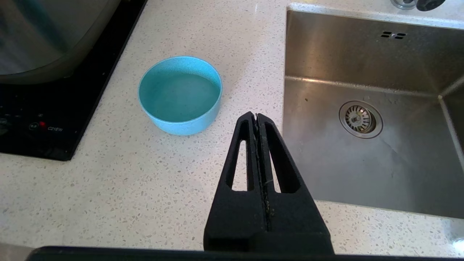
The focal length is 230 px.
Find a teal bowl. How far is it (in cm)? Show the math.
Position in the image: (180, 95)
Endpoints: (173, 134), (185, 56)
Size in the image = √((185 - 173)² + (134 - 56)²) = 79 px
Physical size ≈ 12.4 cm
Depth = focal length × physical size / size in the image = 230 × 12.4 / 79 = 36.1 cm
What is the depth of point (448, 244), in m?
0.303
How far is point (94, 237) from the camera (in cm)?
29.6
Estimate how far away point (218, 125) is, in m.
0.369
